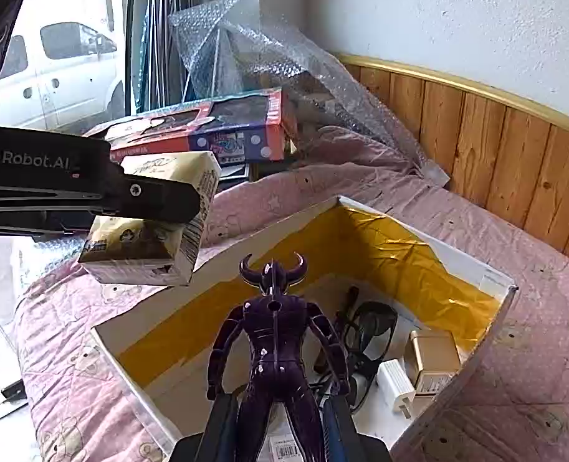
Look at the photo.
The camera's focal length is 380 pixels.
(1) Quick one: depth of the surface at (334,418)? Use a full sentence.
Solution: The camera is separated from the surface at (334,418) by 9.8 cm.
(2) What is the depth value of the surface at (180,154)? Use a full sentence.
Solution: The camera sees the surface at (180,154) at a depth of 19.9 cm.
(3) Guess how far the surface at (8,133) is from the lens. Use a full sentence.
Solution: In this image, the depth of the surface at (8,133) is roughly 9.2 cm.
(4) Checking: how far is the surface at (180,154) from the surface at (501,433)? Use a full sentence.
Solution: Taking depth into account, the surface at (180,154) and the surface at (501,433) are 36.9 cm apart.
